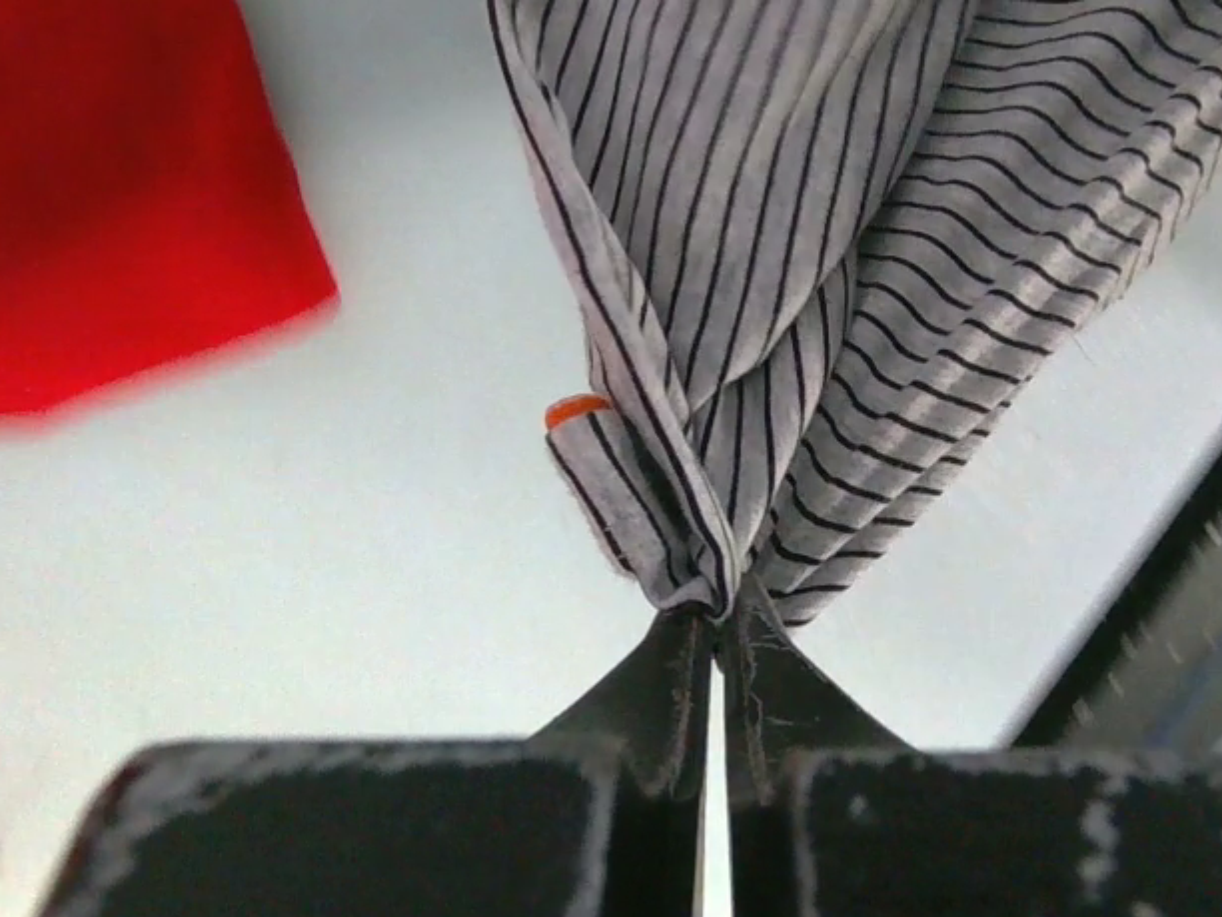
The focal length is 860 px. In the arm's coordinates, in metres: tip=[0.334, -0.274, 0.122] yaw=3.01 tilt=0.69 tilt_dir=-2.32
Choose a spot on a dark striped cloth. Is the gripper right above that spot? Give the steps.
Dark striped cloth: at (791, 238)
Going straight down, the gripper lands at: (558, 439)
Offset right in the picture ≈ 0.023 m
Offset up in the picture ≈ 0.058 m
Picture right, in the arm's axes = (cos(yaw), sin(yaw)) = (cos(3.01), sin(3.01)) = (-0.991, 0.131)
Picture up, in the arm's axes = (-sin(yaw), cos(yaw)) = (-0.131, -0.991)
Move = offset right × picture right + offset up × picture up = 0.023 × (-0.991, 0.131) + 0.058 × (-0.131, -0.991) = (-0.030, -0.054) m
Target = tip + move = (0.334, -0.274) + (-0.030, -0.054) = (0.304, -0.328) m
Length of the move = √((-0.030)² + (-0.054)²) = 0.062 m
Lined up (within 0.02 m)? 0.062 ≥ 0.02, so no
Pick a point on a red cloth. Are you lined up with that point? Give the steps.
Red cloth: at (98, 244)
Going straight down, the gripper lands at: (558, 439)
Offset right in the picture ≈ -0.094 m
Offset up in the picture ≈ 0.057 m
Picture right, in the arm's axes = (cos(yaw), sin(yaw)) = (cos(3.01), sin(3.01)) = (-0.991, 0.131)
Picture up, in the arm's axes = (-sin(yaw), cos(yaw)) = (-0.131, -0.991)
Move = offset right × picture right + offset up × picture up = -0.094 × (-0.991, 0.131) + 0.057 × (-0.131, -0.991) = (0.086, -0.069) m
Target = tip + move = (0.334, -0.274) + (0.086, -0.069) = (0.420, -0.343) m
Length of the move = √(0.086² + (-0.069)²) = 0.110 m
Lined up (within 0.02 m)? 0.110 ≥ 0.02, so no
